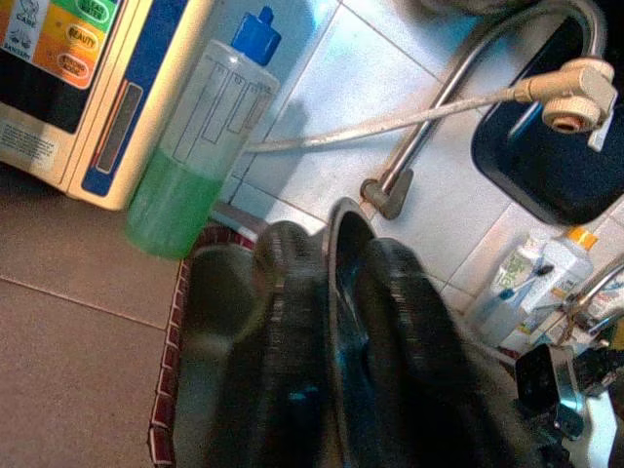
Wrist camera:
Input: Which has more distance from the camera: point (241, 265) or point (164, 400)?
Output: point (241, 265)
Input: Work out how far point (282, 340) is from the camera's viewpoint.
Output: 6.3 cm
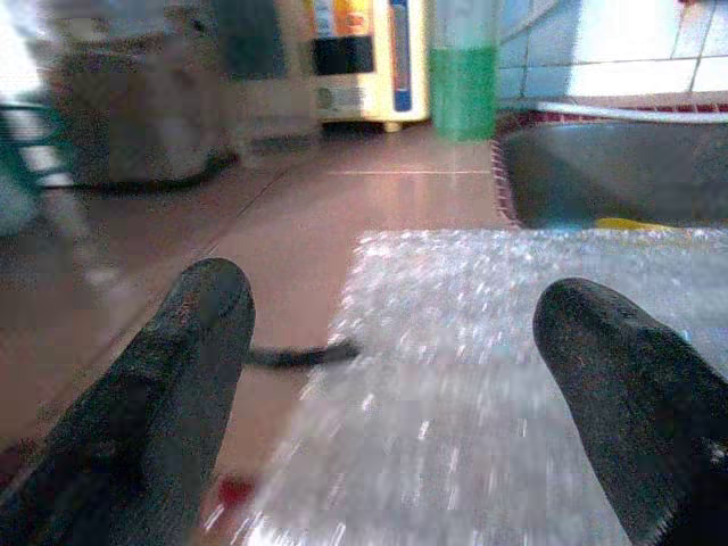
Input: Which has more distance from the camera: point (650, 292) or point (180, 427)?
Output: point (650, 292)
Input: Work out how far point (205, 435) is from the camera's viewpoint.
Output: 7.6 cm
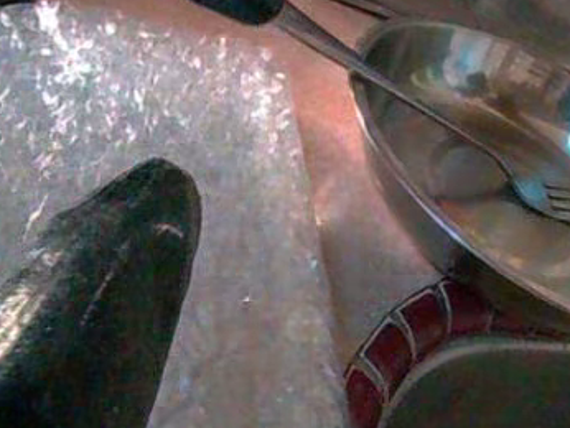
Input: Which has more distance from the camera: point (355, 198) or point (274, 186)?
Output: point (355, 198)
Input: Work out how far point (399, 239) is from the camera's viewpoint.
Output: 22.6 cm
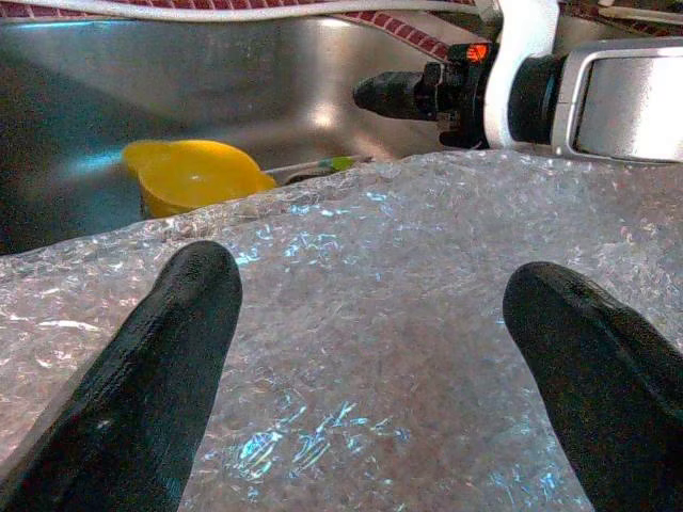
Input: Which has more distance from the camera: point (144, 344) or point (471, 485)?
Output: point (471, 485)
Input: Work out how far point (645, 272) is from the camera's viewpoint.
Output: 17.8 cm
